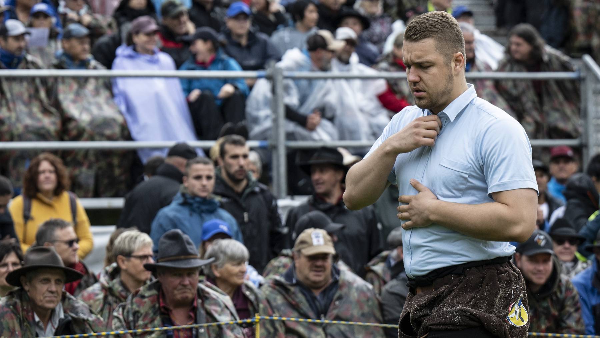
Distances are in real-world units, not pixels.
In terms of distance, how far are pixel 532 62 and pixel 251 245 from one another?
5619 mm

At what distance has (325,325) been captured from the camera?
12641 millimetres

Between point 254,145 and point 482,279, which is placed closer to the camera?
point 482,279

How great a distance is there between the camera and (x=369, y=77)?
58.9 feet

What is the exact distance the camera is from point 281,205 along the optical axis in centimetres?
1687

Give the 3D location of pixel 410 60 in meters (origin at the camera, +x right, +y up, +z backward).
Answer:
(0.40, 0.40, -6.31)

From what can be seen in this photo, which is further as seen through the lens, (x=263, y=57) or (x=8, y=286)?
(x=263, y=57)

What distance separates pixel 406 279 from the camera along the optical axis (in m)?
13.0

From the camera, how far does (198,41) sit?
18031mm

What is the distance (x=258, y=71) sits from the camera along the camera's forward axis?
17516mm

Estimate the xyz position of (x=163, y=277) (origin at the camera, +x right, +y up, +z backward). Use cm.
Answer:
(-93, -74, -1175)

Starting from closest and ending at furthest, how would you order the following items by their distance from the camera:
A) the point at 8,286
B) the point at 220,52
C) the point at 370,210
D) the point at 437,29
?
1. the point at 437,29
2. the point at 8,286
3. the point at 370,210
4. the point at 220,52

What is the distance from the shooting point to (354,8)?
80.8ft

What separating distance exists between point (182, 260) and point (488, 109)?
562 centimetres

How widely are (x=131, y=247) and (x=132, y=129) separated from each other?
171 inches

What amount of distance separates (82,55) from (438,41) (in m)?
11.0

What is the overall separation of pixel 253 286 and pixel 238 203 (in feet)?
8.39

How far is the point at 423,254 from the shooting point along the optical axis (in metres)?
6.44

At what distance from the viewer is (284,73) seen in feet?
57.3

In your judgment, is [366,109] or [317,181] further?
[366,109]

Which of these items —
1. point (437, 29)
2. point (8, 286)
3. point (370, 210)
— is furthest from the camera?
point (370, 210)

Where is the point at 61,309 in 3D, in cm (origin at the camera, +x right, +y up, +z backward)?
(-153, -90, -1105)

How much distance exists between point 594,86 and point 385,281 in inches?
239
